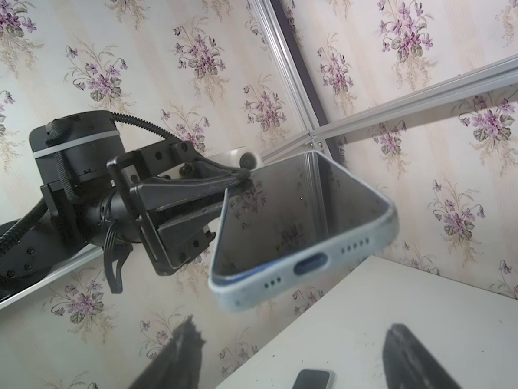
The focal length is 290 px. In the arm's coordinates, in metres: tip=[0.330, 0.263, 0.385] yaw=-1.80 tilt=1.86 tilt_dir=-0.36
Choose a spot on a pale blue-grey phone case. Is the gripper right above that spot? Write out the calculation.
Pale blue-grey phone case: at (300, 271)
Where the gripper would land: (286, 338)
Error right in the picture ≈ 0.011 m
Error up in the picture ≈ 0.005 m
Picture right, in the arm's axes = (cos(yaw), sin(yaw)) = (cos(-1.80), sin(-1.80)) = (-0.227, -0.974)
Picture up, in the arm's axes = (-sin(yaw), cos(yaw)) = (0.974, -0.227)
Move = error right × picture right + error up × picture up = 0.011 × (-0.227, -0.974) + 0.005 × (0.974, -0.227) = (0.002, -0.012) m
Target = tip + move = (0.330, 0.263) + (0.002, -0.012) = (0.332, 0.251) m
Distance to move = √(0.002² + (-0.012)²) = 0.012 m
Lined up (within 0.02 m)? 0.012 < 0.02, so yes
